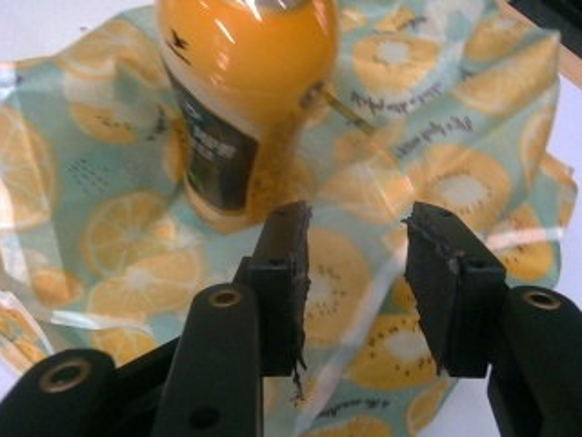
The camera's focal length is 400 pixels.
i need the depth for the surface at (433, 412)
Answer:
17.9 cm
Please report the distance between the lens and the orange drink bottle at pixel (239, 101).
Answer:
12.3 cm
Report the depth value at the surface at (204, 319).
Answer:
6.7 cm
how far away is the surface at (457, 206) from the camera in this shot
Answer:
15.8 cm
